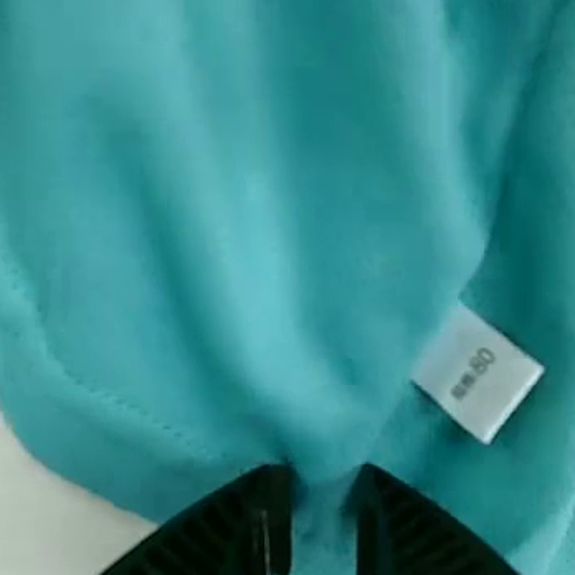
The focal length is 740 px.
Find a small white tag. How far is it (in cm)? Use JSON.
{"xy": [475, 372], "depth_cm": 12.7}
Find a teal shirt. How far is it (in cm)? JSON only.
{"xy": [202, 212], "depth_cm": 12.1}
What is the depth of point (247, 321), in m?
0.126
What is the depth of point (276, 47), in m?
0.115
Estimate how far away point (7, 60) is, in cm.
11.6
